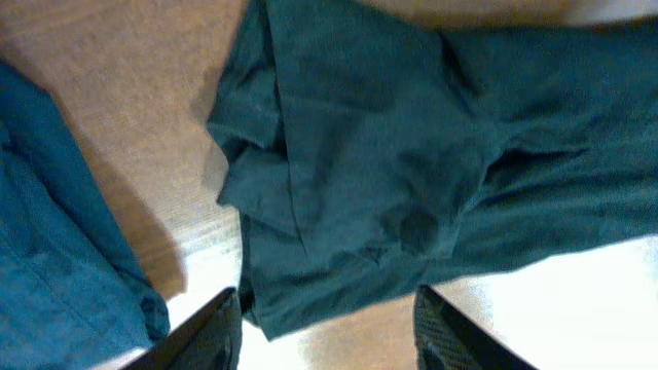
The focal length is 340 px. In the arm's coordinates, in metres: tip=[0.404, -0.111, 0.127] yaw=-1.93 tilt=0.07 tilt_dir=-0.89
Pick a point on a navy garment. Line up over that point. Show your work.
Navy garment: pixel (83, 308)
Spot straight below the gripper: (321, 161)
Offset right in the picture ~ -0.153 m
Offset up in the picture ~ -0.091 m
Picture right, in the arm's axes = (cos(yaw), sin(yaw)) = (cos(-1.93), sin(-1.93)) = (-0.352, -0.936)
Picture up, in the arm's axes = (-sin(yaw), cos(yaw)) = (0.936, -0.352)
Move = offset right * picture right + offset up * picture up = -0.153 * (-0.352, -0.936) + (-0.091) * (0.936, -0.352) = (-0.031, 0.175) m
Goal = tip + move = (0.404, -0.111) + (-0.031, 0.175) = (0.373, 0.064) m
Length of the move = sqrt((-0.031)**2 + 0.175**2) = 0.178 m
Lined up to begin with (within 0.02 m)? 0.178 >= 0.02, so no
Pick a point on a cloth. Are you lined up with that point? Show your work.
Cloth: pixel (442, 155)
Spot straight below the gripper: (321, 161)
Offset right in the picture ~ 0.078 m
Offset up in the picture ~ 0.003 m
Picture right, in the arm's axes = (cos(yaw), sin(yaw)) = (cos(-1.93), sin(-1.93)) = (-0.352, -0.936)
Picture up, in the arm's axes = (-sin(yaw), cos(yaw)) = (0.936, -0.352)
Move = offset right * picture right + offset up * picture up = 0.078 * (-0.352, -0.936) + 0.003 * (0.936, -0.352) = (-0.025, -0.074) m
Goal = tip + move = (0.404, -0.111) + (-0.025, -0.074) = (0.379, -0.185) m
Length of the move = sqrt((-0.025)**2 + (-0.074)**2) = 0.078 m
Lined up (within 0.02 m)? 0.078 >= 0.02, so no
